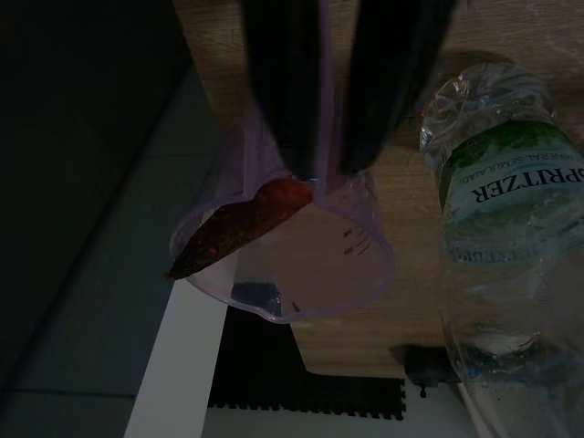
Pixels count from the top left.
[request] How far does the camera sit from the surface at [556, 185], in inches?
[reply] About 4.9 in from the camera.
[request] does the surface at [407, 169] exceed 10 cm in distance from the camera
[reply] yes
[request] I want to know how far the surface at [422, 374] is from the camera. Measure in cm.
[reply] Its depth is about 43.5 cm.
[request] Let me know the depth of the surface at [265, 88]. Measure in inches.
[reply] Close to 2.8 in.
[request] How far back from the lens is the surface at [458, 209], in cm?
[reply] Around 14.5 cm.
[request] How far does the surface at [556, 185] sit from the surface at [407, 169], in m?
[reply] It's about 0.116 m.
